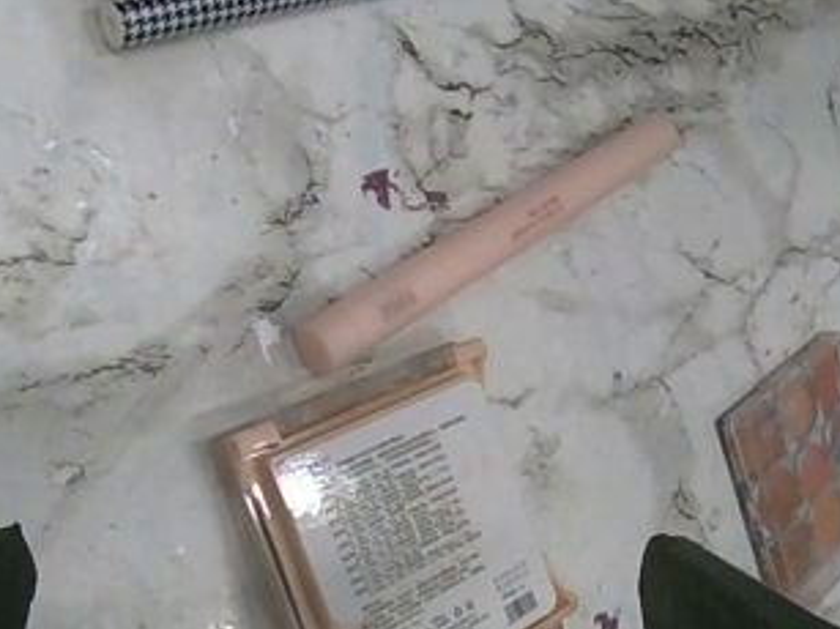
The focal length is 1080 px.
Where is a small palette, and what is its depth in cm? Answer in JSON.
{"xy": [800, 438], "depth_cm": 33.8}
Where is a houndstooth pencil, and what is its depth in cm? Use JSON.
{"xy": [173, 12], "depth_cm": 20.7}
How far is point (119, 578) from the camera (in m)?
0.211
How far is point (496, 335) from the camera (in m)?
0.270
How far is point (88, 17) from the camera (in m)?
0.205
